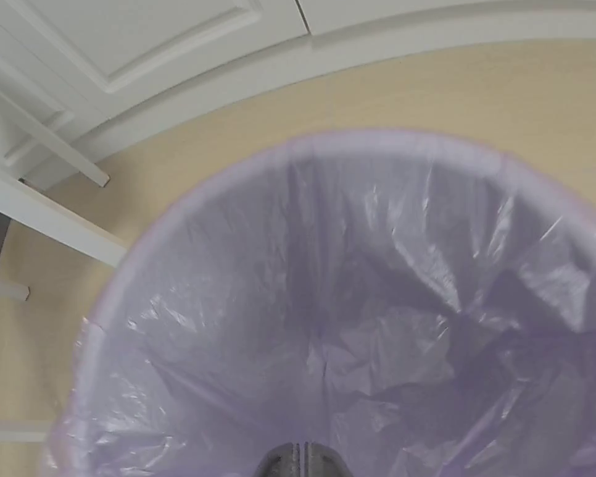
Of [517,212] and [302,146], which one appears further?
[302,146]

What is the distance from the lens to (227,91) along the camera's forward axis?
1.768ft

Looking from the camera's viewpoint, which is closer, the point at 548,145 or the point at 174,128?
the point at 548,145

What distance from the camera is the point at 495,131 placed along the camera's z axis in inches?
14.39

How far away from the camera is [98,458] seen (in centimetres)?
10.2

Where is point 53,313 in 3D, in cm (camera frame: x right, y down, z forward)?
(-48.9, 13.5, 52.9)

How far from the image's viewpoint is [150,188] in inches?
21.73

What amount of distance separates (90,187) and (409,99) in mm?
660

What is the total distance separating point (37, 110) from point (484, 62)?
777mm

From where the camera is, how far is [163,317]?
0.137 metres

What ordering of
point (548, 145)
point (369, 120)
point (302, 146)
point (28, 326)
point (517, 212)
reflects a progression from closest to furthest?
point (517, 212) → point (302, 146) → point (548, 145) → point (369, 120) → point (28, 326)

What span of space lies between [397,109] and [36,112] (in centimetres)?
64.8

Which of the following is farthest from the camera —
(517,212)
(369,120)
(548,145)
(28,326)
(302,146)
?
(28,326)

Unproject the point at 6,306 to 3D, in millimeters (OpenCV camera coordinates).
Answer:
(-744, 148, 623)

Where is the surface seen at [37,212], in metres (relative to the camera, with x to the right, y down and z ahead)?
(-0.229, -0.029, 0.236)

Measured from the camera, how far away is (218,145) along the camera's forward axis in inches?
20.85

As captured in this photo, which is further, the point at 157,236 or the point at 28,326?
the point at 28,326

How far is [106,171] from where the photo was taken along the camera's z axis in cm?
64.1

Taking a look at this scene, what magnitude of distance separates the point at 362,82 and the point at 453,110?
0.149 m

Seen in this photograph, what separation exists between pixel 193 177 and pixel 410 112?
348mm

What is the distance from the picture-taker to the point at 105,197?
60.2cm

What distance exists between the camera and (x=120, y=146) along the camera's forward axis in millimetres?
636

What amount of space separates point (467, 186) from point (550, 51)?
0.522 metres
